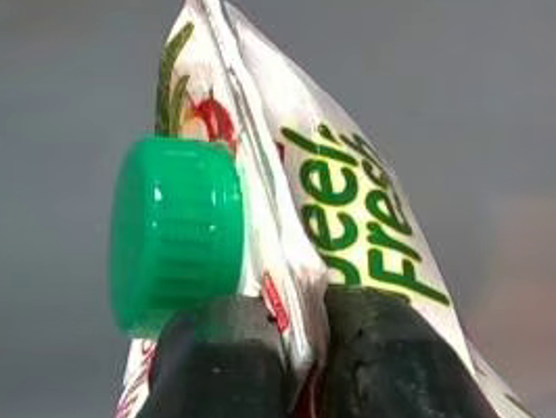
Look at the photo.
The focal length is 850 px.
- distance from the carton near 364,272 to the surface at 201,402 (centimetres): 4
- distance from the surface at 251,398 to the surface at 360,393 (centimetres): 1
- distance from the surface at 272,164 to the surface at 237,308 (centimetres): 2
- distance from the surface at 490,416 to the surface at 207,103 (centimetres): 6
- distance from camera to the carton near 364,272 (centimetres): 10
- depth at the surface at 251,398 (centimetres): 7
